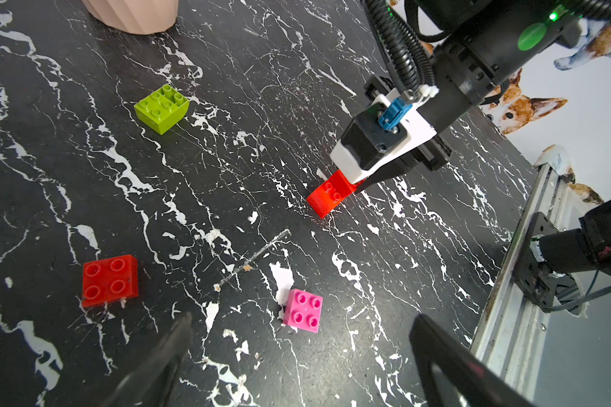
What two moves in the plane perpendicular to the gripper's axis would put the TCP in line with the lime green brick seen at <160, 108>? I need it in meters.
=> 0.158 m to the left, 0.058 m up.
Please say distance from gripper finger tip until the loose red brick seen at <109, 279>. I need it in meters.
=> 0.179 m.
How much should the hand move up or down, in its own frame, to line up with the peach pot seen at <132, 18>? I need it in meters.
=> 0.148 m up.
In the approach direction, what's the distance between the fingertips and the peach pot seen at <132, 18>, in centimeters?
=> 28.0 cm.
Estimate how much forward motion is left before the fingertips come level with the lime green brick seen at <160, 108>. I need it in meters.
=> 0.208 m.
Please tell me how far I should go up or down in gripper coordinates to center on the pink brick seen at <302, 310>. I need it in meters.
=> 0.104 m down.
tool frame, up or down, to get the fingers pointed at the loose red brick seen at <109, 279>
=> Down.
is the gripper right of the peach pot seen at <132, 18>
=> Yes.
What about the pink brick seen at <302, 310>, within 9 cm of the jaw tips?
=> No.
